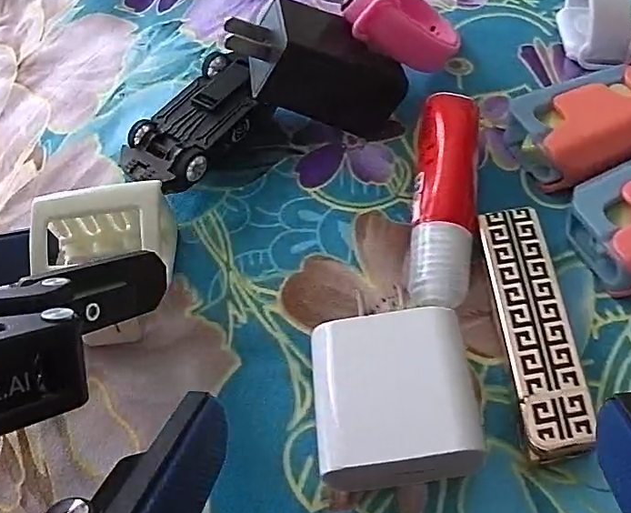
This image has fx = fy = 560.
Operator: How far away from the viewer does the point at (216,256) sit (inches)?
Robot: 7.7
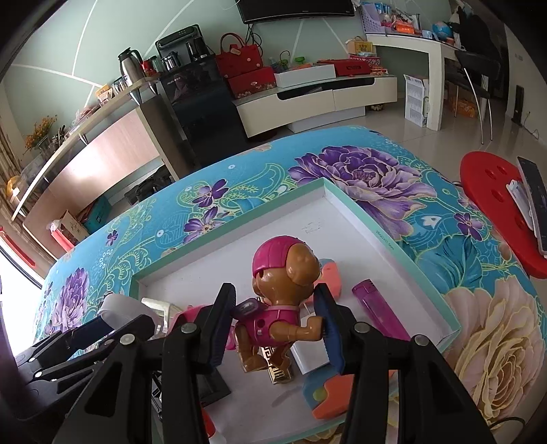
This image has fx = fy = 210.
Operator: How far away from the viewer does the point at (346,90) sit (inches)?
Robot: 45.0
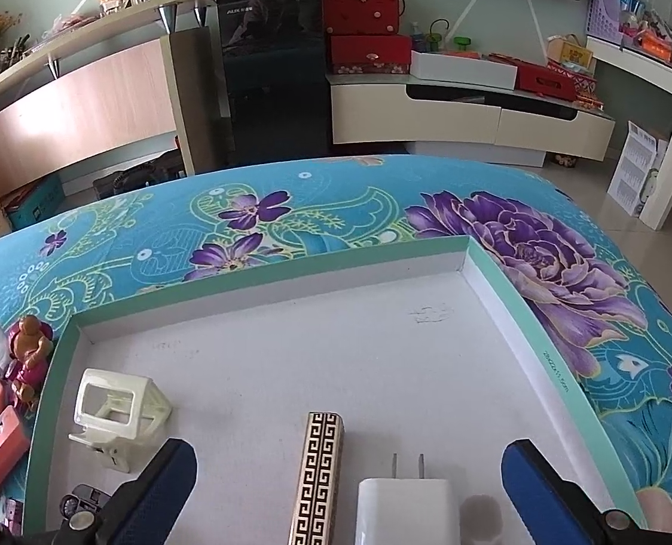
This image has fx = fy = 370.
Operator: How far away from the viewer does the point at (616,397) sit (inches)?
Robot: 6.6
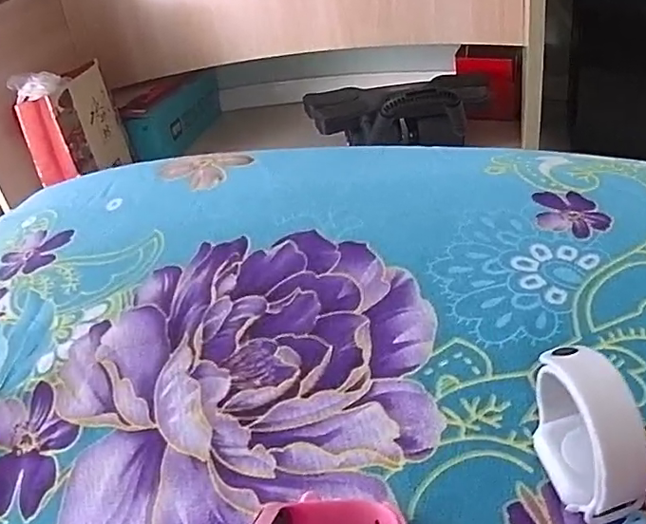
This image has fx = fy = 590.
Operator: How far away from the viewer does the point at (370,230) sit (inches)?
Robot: 13.1
